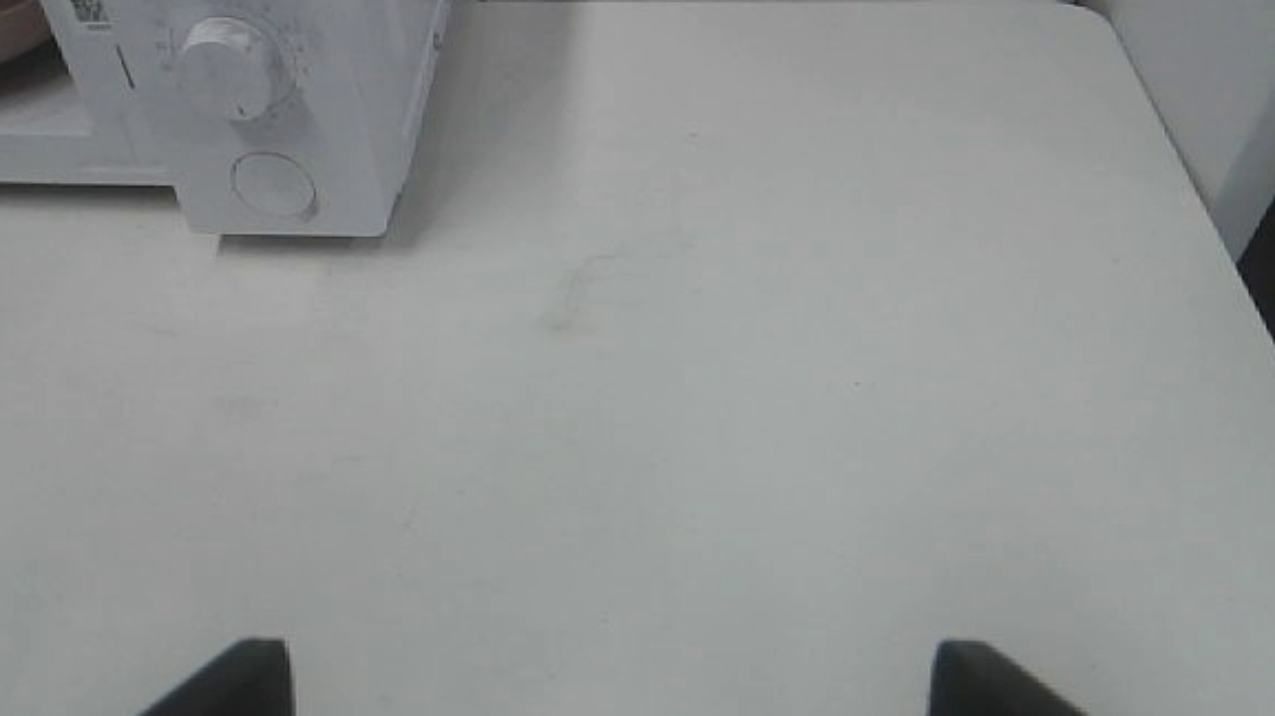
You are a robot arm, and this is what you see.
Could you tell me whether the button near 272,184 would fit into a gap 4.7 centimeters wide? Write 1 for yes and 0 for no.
1
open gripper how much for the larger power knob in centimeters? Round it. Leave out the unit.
4
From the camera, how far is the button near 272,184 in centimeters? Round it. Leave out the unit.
49
